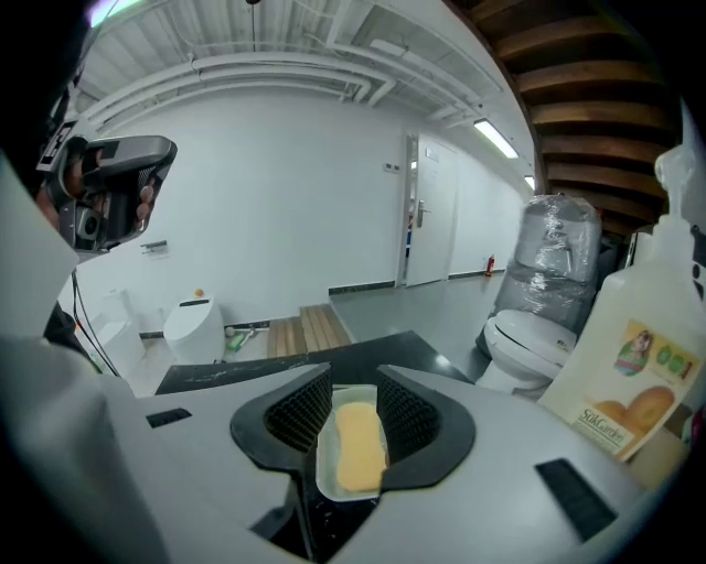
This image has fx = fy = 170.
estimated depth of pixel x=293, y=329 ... 5.3ft
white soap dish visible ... Yep
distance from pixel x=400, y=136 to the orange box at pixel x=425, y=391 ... Not in the image
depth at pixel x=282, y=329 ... 5.3ft
